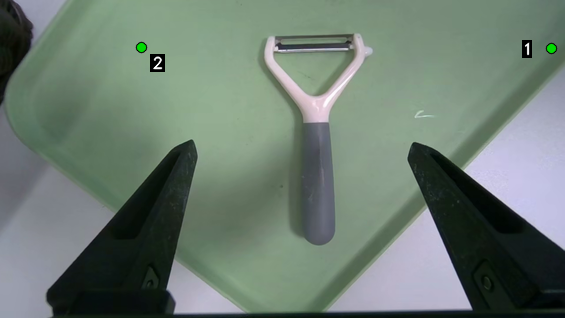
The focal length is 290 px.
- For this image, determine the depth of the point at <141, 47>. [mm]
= 192
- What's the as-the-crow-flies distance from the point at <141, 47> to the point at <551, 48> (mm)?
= 284
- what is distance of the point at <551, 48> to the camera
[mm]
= 198
